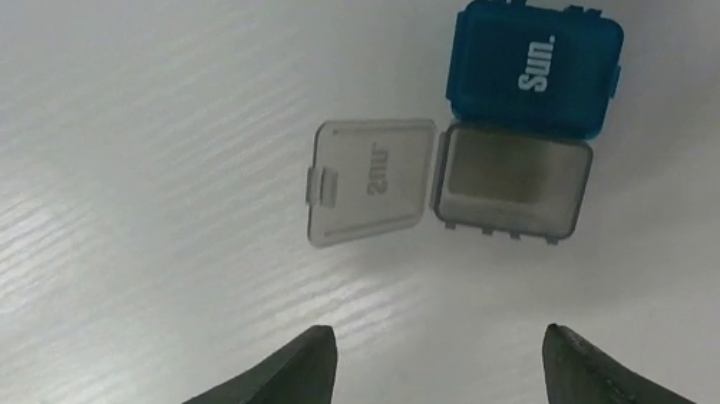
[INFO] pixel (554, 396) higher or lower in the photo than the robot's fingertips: Lower.
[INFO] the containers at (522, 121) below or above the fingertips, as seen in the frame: Above.
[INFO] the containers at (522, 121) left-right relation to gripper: Right.
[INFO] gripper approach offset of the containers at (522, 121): 3.5 cm.
